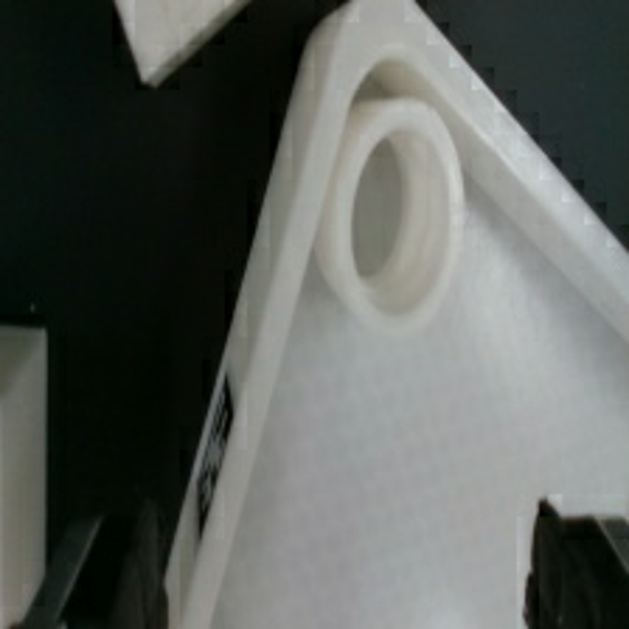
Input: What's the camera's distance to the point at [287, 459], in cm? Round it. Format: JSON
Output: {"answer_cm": 14}
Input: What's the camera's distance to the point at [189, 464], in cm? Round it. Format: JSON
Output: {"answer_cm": 13}
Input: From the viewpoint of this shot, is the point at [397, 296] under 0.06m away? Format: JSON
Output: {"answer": false}
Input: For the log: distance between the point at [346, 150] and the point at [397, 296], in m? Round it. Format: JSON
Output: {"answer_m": 0.03}
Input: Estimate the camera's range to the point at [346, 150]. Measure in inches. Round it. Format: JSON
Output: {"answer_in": 4}
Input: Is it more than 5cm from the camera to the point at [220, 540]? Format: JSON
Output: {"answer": true}
